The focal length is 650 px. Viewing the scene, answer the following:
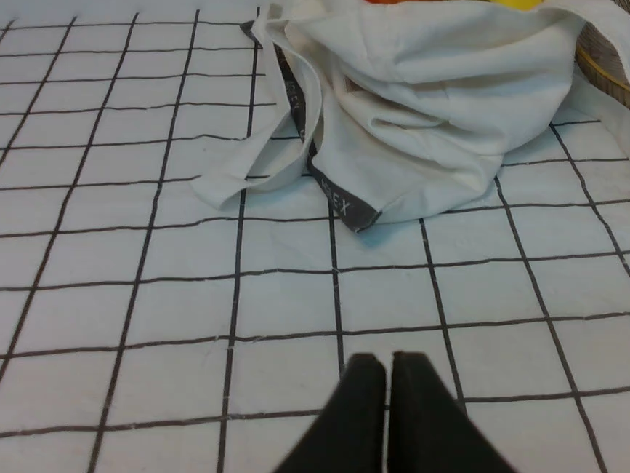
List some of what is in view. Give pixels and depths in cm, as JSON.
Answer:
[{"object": "white bag", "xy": [430, 92], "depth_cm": 35.8}]

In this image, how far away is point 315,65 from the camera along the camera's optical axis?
1.294 feet

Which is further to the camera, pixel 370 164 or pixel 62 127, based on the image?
pixel 62 127

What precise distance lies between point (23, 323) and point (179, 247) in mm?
77

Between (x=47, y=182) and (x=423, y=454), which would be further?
(x=47, y=182)

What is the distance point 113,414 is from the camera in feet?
0.89

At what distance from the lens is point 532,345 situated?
280 millimetres

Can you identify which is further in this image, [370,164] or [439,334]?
[370,164]

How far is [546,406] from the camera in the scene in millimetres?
258

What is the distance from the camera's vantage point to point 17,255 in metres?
0.34

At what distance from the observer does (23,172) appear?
15.37 inches

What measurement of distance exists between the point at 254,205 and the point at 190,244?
42 mm

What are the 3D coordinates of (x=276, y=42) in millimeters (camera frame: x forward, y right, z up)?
(407, -23, 119)

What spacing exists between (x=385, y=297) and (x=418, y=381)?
0.679ft

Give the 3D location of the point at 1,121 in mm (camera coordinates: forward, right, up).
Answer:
(431, -195, 71)

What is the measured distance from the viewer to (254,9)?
0.54 meters

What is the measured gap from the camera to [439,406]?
0.304ft

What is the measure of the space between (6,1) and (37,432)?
38.9cm
